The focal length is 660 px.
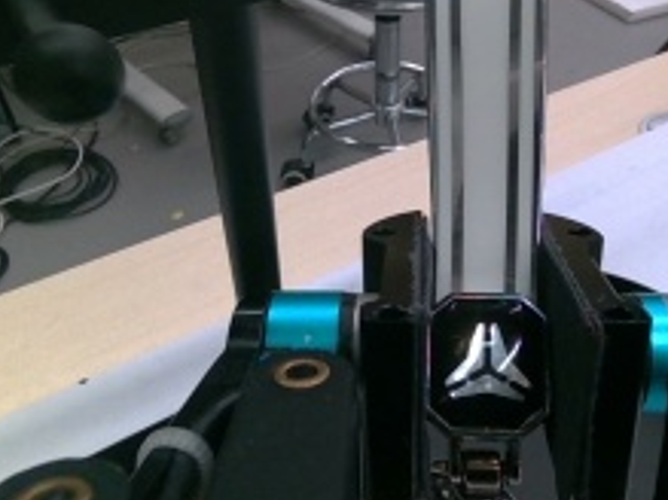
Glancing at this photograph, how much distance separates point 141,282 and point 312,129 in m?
1.140

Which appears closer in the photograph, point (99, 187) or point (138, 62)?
point (99, 187)

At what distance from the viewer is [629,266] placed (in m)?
0.292

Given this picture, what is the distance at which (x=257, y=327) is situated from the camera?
84mm

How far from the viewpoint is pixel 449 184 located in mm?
89

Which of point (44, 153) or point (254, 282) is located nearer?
point (254, 282)

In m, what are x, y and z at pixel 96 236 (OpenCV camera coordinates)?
(-0.457, -0.028, 1.343)

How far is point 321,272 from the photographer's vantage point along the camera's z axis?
1.053ft

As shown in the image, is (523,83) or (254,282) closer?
(523,83)

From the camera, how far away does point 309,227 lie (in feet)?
1.132

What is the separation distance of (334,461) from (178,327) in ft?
0.832

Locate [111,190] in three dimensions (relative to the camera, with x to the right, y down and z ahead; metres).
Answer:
(-0.454, -0.124, 1.423)

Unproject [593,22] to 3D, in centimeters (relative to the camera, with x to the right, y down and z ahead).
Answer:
(77.1, -67.6, 187.2)

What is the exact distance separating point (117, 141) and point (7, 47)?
1542mm

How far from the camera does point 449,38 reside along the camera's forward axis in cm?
8.8

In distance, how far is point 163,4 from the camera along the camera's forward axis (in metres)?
0.099

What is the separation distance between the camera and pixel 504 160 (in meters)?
0.088

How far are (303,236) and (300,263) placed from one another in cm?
2.0

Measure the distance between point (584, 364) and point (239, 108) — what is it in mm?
80

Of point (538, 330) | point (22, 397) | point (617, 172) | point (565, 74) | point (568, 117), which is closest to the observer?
point (538, 330)

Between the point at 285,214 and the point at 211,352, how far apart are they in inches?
3.96

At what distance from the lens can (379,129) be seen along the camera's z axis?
4.694 ft

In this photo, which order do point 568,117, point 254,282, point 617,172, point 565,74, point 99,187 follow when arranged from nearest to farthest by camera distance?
point 254,282 → point 617,172 → point 568,117 → point 99,187 → point 565,74
